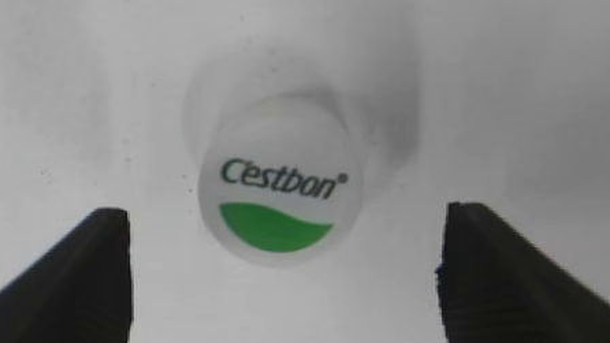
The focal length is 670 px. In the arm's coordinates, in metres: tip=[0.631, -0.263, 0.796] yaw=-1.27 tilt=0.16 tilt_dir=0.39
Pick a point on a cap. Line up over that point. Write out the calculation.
Cap: pixel (276, 182)
Where the gripper would land: (291, 257)
Offset right in the image ≈ -0.003 m
Offset up in the image ≈ 0.015 m
Image right, in the arm's axes = (cos(yaw), sin(yaw)) = (cos(-1.27), sin(-1.27)) = (0.296, -0.955)
Image up, in the arm's axes = (-sin(yaw), cos(yaw)) = (0.955, 0.296)
Move = offset right × image right + offset up × image up = -0.003 × (0.296, -0.955) + 0.015 × (0.955, 0.296) = (0.013, 0.007) m
Target = tip + move = (0.631, -0.263) + (0.013, 0.007) = (0.644, -0.256) m
Distance to move = √(0.013² + 0.007²) = 0.015 m
Lined up before the move (within 0.02 m)? 0.015 < 0.02, so yes
